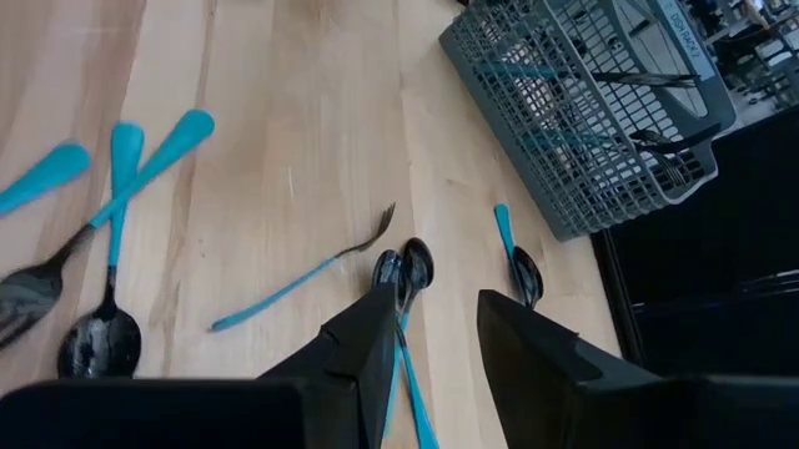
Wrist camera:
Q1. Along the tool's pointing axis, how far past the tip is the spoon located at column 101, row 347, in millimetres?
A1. 72 mm

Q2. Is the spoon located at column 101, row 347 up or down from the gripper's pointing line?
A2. Down

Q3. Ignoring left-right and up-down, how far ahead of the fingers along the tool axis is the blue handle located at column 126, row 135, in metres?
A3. 0.165 m

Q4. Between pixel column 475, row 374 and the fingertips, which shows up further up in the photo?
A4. The fingertips

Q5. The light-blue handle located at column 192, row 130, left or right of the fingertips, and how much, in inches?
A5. Left by 6.3 in

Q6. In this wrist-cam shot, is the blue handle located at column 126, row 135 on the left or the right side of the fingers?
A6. Left

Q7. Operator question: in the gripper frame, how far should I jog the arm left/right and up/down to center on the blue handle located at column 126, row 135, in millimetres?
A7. Left by 188 mm, up by 20 mm

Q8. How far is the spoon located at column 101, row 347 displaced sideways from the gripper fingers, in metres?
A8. Left by 0.162 m

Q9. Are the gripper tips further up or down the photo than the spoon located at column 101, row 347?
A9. Up

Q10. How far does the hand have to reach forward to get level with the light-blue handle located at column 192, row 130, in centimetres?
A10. 19.4 cm

